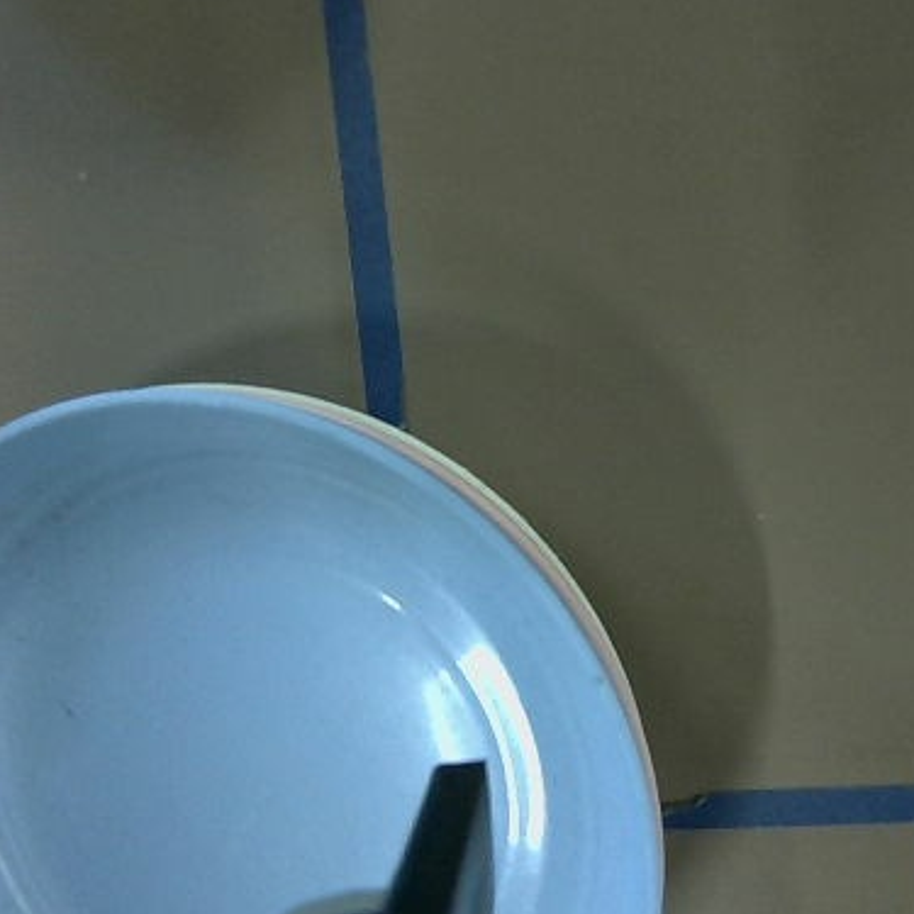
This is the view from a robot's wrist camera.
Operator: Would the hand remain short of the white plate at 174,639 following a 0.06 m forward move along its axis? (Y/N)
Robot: Y
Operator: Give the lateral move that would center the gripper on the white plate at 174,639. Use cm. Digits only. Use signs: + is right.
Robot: -12.4
